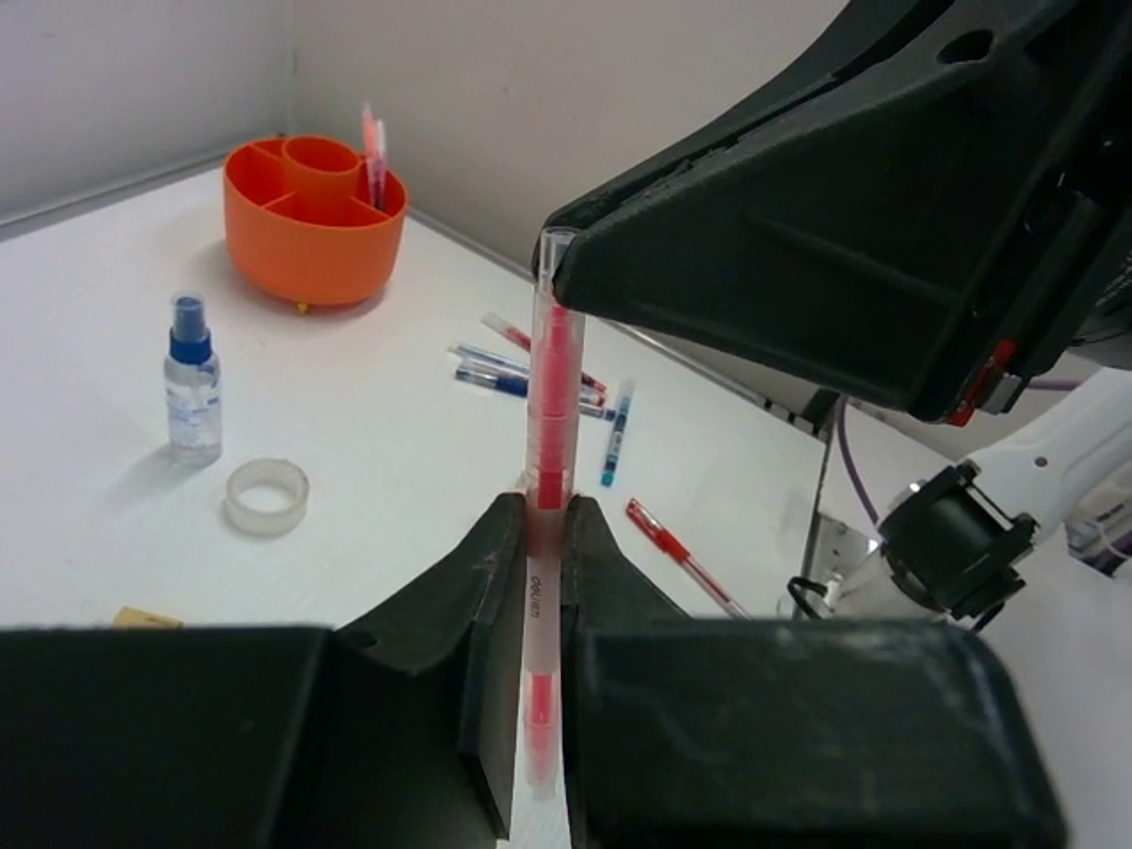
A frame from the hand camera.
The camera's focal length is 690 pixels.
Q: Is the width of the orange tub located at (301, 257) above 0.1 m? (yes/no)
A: yes
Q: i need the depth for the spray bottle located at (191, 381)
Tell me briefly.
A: Looks like 0.415 m.
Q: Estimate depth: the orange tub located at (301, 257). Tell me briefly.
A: That's 0.554 m.
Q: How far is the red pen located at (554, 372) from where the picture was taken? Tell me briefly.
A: It's roughly 0.123 m from the lens.
